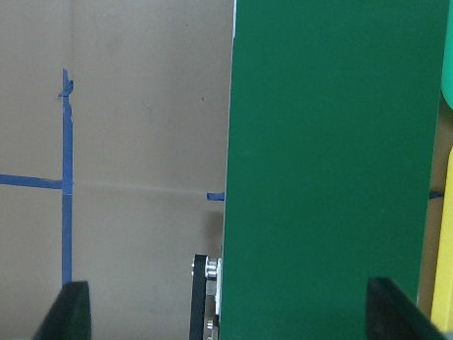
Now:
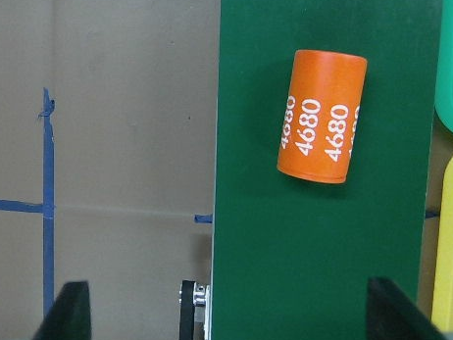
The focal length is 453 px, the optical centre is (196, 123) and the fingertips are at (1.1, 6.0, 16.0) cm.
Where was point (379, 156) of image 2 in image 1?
[385, 140]
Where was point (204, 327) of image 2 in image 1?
[215, 301]
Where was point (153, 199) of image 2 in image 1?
[167, 177]
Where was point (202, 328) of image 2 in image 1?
[213, 301]
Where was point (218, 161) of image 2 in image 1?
[229, 144]
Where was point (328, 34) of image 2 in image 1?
[339, 20]
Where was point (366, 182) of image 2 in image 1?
[371, 167]
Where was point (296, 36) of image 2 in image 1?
[309, 22]
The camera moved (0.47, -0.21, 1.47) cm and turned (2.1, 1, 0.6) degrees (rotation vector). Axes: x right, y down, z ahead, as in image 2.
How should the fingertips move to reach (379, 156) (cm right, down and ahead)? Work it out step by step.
Same point in image 1: (385, 140)
Lens distortion: small
Without the rotation = (385, 140) rotated by (-2.1, -1, -0.6) degrees = (376, 155)
Disparity in x = 376 − 379 = -3 px, too small to triangulate
Depth ≈ 31.6 cm
Right of the camera = (x − centre x) × depth ÷ focal length = (379 − 196) × 31.6 ÷ 453 = 12.8 cm
Down from the camera = (y − centre y) × depth ÷ focal length = (156 − 123) × 31.6 ÷ 453 = 2.3 cm
From the fingertips = (right, down, depth) − fingertips = (12.8, 2.3, 31.6) − (1.1, 6.0, 16.0) = (11.7, -3.7, 15.6) cm
Would the fingertips close on that exact spot? no
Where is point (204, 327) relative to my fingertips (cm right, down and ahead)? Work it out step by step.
Same point in image 1: (215, 301)
Lens distortion: small, but the parallax is too slight for a reliable depth
Depth ≈ 34.5 cm
Right of the camera = (x − centre x) × depth ÷ focal length = (204 − 196) × 34.5 ÷ 453 = 0.6 cm
Down from the camera = (y − centre y) × depth ÷ focal length = (327 − 123) × 34.5 ÷ 453 = 15.5 cm
From the fingertips = (right, down, depth) − fingertips = (0.6, 15.5, 34.5) − (1.1, 6.0, 16.0) = (-0.5, 9.5, 18.5) cm
Would the fingertips close on that exact spot? no
